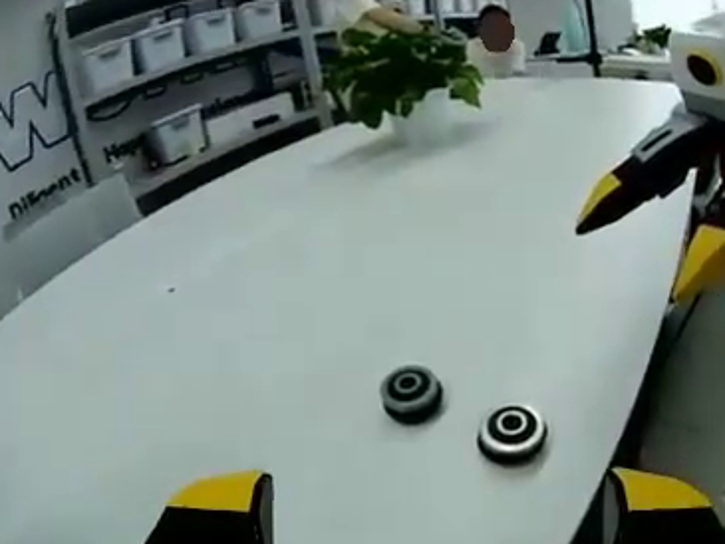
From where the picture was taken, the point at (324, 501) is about 249 millimetres away.
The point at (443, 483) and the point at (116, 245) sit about 1069 millimetres from each other.
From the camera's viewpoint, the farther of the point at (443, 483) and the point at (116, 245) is the point at (116, 245).
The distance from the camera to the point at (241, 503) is 90 millimetres.
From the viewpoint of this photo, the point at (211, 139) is 2354 millimetres away.
